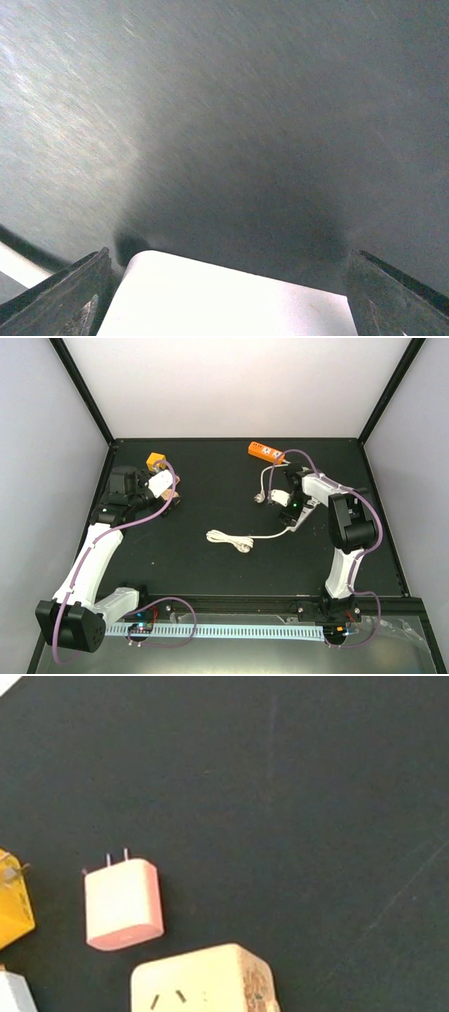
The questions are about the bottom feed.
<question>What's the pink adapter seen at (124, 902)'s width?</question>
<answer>Approximately 4.5 cm.</answer>
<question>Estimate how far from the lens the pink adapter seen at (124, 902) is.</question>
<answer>It's about 35.8 cm away.</answer>
